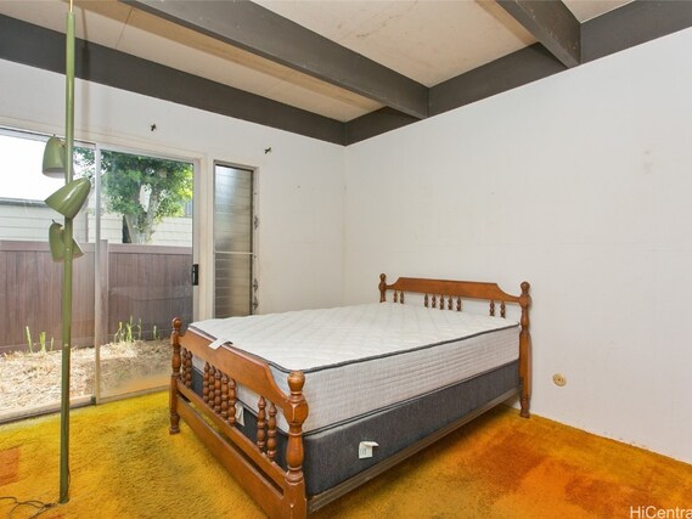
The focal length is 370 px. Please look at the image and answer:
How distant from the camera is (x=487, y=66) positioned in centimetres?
306

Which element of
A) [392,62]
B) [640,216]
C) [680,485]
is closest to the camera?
[680,485]

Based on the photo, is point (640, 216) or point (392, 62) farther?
point (392, 62)

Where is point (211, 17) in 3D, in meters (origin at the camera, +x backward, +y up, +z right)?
(-2.10, 1.37, -0.77)

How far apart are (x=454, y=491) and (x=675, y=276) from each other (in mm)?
1763

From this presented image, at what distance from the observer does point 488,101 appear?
10.0ft

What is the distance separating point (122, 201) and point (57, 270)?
2.33 ft

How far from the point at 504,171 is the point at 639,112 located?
0.88 meters

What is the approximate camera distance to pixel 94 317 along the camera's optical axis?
9.53 ft

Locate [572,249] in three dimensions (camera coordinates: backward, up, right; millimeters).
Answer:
(-2588, 67, 1559)

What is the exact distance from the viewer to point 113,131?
9.40 feet

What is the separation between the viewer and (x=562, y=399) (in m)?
2.64

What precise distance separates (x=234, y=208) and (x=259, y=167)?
1.61ft

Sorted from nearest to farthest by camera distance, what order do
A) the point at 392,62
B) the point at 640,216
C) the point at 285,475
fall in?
the point at 285,475 < the point at 640,216 < the point at 392,62

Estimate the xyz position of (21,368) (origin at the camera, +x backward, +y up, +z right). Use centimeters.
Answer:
(-276, -82, -245)

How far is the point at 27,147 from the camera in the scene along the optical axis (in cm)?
267

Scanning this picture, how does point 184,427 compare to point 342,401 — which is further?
point 184,427

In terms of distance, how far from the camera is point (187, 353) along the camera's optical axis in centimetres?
235

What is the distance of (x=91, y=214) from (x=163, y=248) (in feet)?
1.91

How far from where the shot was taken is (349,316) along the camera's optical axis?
9.72ft

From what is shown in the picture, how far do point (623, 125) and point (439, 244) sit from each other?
155 centimetres

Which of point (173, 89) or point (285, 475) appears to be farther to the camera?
point (173, 89)

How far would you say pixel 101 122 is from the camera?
2.80 m
